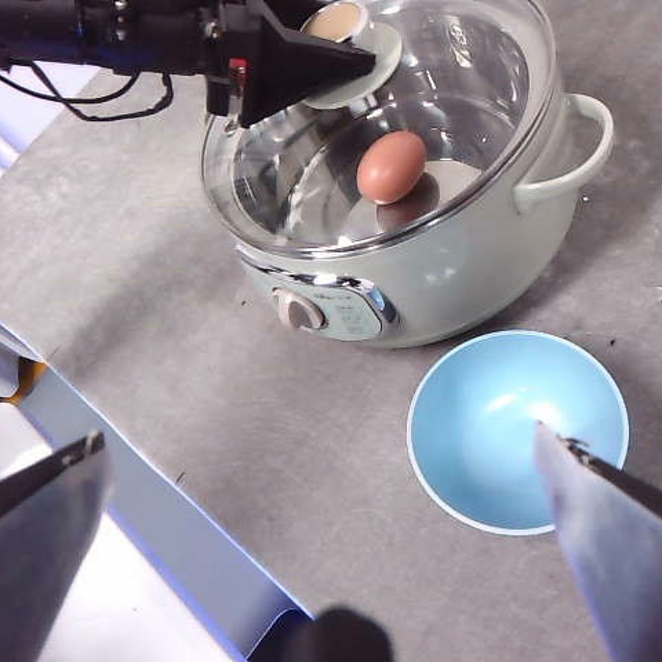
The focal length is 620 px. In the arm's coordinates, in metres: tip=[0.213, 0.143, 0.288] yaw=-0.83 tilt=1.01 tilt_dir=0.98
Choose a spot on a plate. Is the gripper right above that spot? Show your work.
Plate: at (428, 455)
Going straight down, the gripper lands at: (493, 640)
Offset right in the image ≈ -0.021 m
Offset up in the image ≈ 0.098 m
Image right, in the arm's axes = (cos(yaw), sin(yaw)) = (cos(-0.83), sin(-0.83)) = (0.675, -0.738)
Image up, in the arm's axes = (-sin(yaw), cos(yaw)) = (0.738, 0.675)
Move = offset right * image right + offset up * image up = -0.021 * (0.675, -0.738) + 0.098 * (0.738, 0.675) = (0.058, 0.082) m
New position = tip + move = (0.213, 0.143) + (0.058, 0.082) = (0.271, 0.225) m
Distance to move = sqrt(0.058^2 + 0.082^2) = 0.100 m
Lined up (within 0.02 m)? 0.100 >= 0.02, so no
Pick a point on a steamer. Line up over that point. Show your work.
Steamer: at (457, 276)
Going straight down, the gripper lands at: (493, 640)
Offset right in the image ≈ 0.015 m (measured parallel to the ground, though from here the point appears left of the landing spot)
Offset up in the image ≈ 0.183 m
Image right, in the arm's axes = (cos(yaw), sin(yaw)) = (cos(-0.83), sin(-0.83)) = (0.675, -0.738)
Image up, in the arm's axes = (-sin(yaw), cos(yaw)) = (0.738, 0.675)
Move = offset right * image right + offset up * image up = 0.015 * (0.675, -0.738) + 0.183 * (0.738, 0.675) = (0.145, 0.112) m
New position = tip + move = (0.213, 0.143) + (0.145, 0.112) = (0.358, 0.255) m
Distance to move = sqrt(0.145^2 + 0.112^2) = 0.183 m
Already lined up (within 0.02 m)? 0.183 >= 0.02, so no
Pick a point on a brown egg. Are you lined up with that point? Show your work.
Brown egg: at (390, 166)
Going straight down, the gripper lands at: (493, 640)
Offset right in the image ≈ -0.020 m
Offset up in the image ≈ 0.291 m
Image right, in the arm's axes = (cos(yaw), sin(yaw)) = (cos(-0.83), sin(-0.83)) = (0.675, -0.738)
Image up, in the arm's axes = (-sin(yaw), cos(yaw)) = (0.738, 0.675)
Move = offset right * image right + offset up * image up = -0.020 * (0.675, -0.738) + 0.291 * (0.738, 0.675) = (0.201, 0.211) m
New position = tip + move = (0.213, 0.143) + (0.201, 0.211) = (0.414, 0.354) m
Distance to move = sqrt(0.201^2 + 0.211^2) = 0.291 m
Lined up (within 0.02 m)? 0.291 >= 0.02, so no
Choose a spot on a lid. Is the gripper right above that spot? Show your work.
Lid: at (486, 82)
Going straight down, the gripper lands at: (493, 640)
Offset right in the image ≈ 0.054 m
Offset up in the image ≈ 0.339 m
Image right, in the arm's axes = (cos(yaw), sin(yaw)) = (cos(-0.83), sin(-0.83)) = (0.675, -0.738)
Image up, in the arm's axes = (-sin(yaw), cos(yaw)) = (0.738, 0.675)
Move = offset right * image right + offset up * image up = 0.054 * (0.675, -0.738) + 0.339 * (0.738, 0.675) = (0.287, 0.189) m
New position = tip + move = (0.213, 0.143) + (0.287, 0.189) = (0.500, 0.332) m
Distance to move = sqrt(0.287^2 + 0.189^2) = 0.344 m
Lined up (within 0.02 m)? 0.344 >= 0.02, so no
